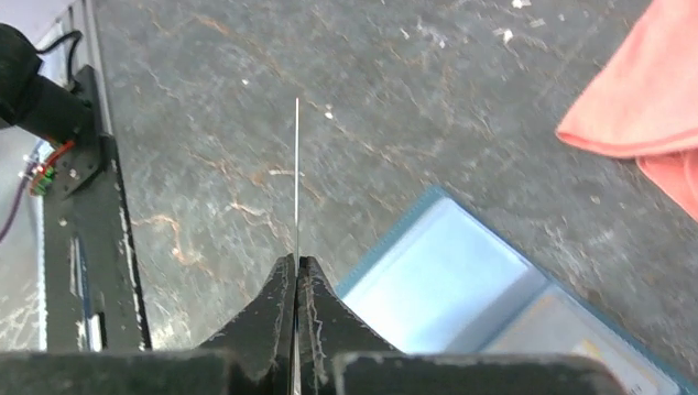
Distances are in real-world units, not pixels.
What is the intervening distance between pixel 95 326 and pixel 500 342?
1.091 ft

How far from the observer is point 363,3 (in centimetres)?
38.7

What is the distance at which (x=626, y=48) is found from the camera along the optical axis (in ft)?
0.87

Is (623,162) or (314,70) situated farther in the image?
(314,70)

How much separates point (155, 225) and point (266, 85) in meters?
0.16

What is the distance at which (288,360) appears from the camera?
70mm

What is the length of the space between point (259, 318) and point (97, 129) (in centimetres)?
49.6

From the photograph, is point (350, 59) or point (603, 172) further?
point (350, 59)

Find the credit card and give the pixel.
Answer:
(297,184)

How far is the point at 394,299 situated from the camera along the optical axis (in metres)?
0.26

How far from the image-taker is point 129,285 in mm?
387

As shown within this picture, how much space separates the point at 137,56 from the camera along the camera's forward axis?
54.3cm

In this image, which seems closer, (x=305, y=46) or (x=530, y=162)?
(x=530, y=162)

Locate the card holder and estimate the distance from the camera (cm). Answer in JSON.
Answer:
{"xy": [488, 305], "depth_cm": 23.5}

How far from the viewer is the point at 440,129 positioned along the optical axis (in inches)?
12.01

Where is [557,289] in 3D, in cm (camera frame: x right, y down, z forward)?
(9.7, 4.4, 23.2)

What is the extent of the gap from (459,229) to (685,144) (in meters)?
0.10

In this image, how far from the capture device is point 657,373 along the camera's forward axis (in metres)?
0.20

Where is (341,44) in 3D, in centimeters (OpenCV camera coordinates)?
(-0.7, -12.1, 38.0)
